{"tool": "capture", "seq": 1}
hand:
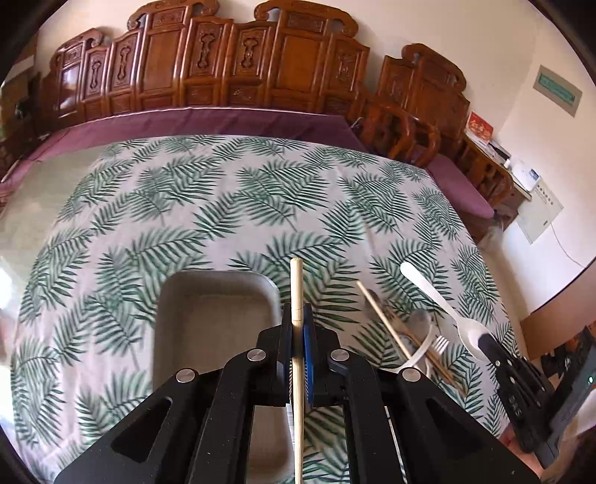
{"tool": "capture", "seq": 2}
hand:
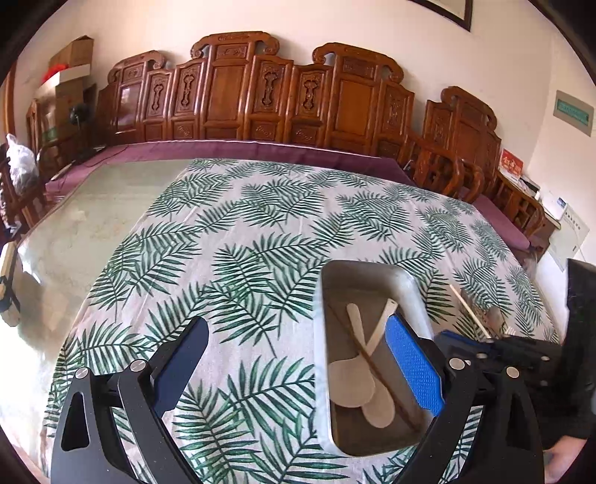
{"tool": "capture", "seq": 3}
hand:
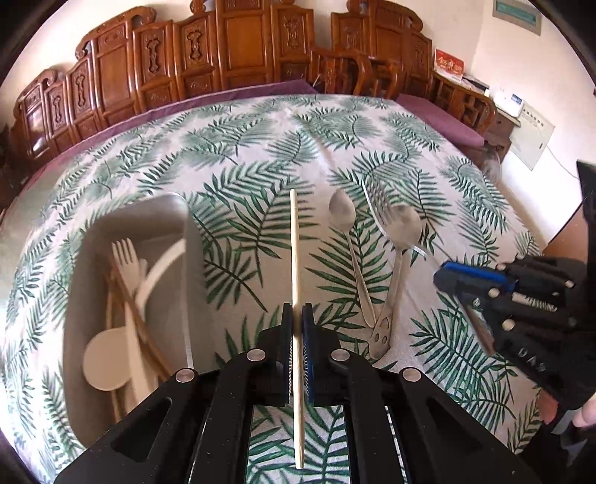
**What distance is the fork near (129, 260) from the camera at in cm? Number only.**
16.8

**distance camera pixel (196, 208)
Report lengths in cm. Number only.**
24.2

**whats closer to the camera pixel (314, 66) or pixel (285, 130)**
pixel (285, 130)

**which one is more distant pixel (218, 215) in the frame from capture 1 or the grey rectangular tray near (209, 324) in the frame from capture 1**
pixel (218, 215) in the frame from capture 1

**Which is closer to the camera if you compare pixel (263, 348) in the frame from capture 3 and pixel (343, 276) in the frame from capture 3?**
pixel (263, 348) in the frame from capture 3

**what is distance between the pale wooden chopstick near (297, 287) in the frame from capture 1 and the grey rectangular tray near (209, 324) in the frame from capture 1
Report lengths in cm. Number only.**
17.3

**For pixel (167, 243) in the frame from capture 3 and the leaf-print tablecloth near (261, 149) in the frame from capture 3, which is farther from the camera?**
leaf-print tablecloth near (261, 149) in the frame from capture 3

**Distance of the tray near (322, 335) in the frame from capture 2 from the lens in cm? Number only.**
19.4

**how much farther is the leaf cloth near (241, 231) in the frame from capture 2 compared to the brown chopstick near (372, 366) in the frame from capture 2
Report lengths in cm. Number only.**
14.9

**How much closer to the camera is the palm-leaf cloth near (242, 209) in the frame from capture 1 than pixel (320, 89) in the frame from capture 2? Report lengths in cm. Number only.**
63.5

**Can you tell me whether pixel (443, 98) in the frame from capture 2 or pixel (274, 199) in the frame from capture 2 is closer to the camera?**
pixel (274, 199) in the frame from capture 2

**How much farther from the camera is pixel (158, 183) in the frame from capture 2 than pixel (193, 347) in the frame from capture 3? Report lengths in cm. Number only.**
35.1

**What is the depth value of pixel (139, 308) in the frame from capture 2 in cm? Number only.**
23.2

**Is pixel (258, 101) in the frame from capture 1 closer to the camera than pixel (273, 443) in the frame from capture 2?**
no

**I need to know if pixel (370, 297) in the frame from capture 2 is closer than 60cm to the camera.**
yes

